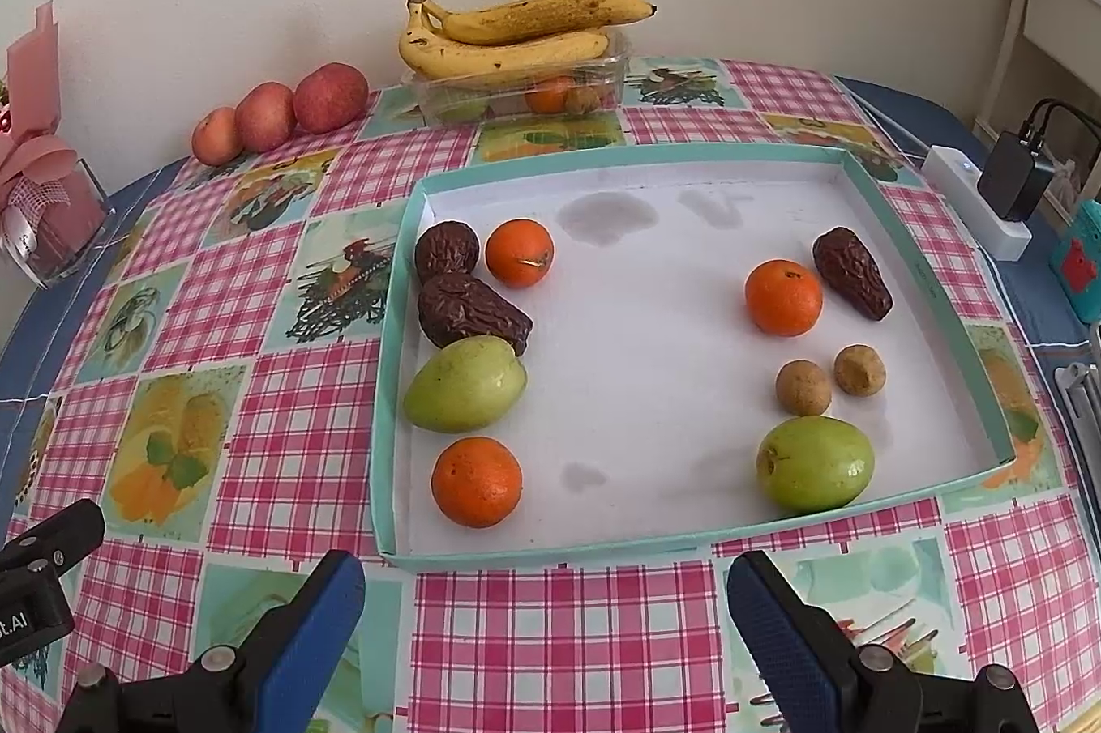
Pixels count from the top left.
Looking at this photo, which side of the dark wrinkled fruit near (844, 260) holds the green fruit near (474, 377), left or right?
Left

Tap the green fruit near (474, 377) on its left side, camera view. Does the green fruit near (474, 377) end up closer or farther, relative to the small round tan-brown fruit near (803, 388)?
Closer

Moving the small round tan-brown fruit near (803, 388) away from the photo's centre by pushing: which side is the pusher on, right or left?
Left

